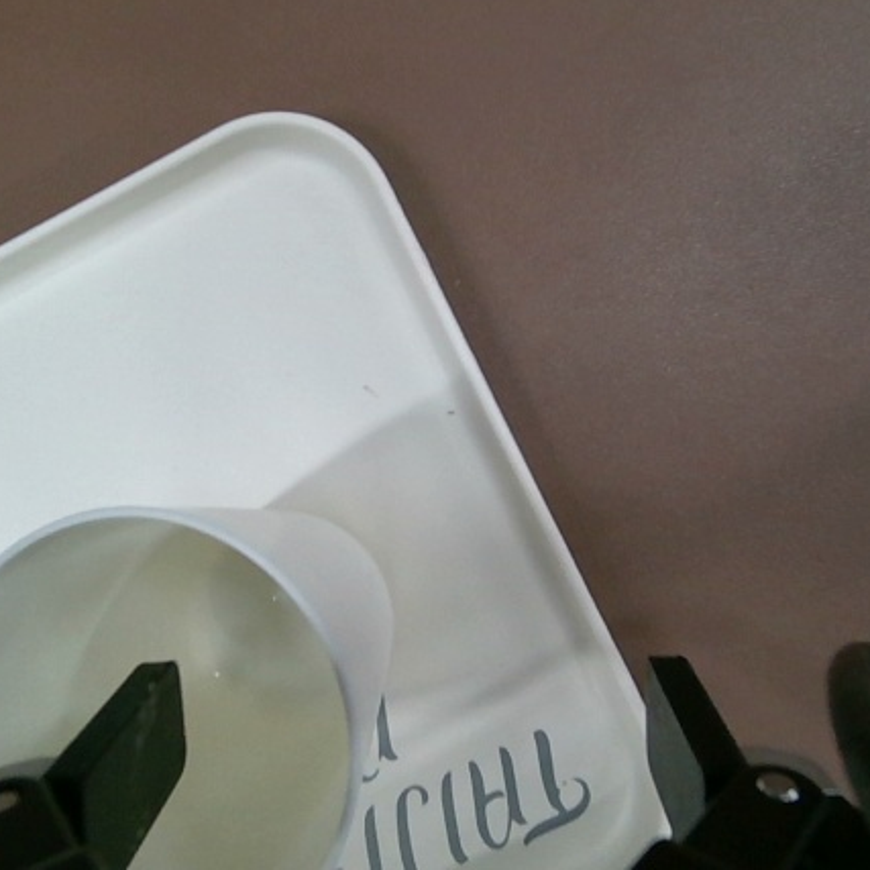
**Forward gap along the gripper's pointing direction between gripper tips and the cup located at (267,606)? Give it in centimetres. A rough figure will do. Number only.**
5

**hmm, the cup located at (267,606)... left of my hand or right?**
left

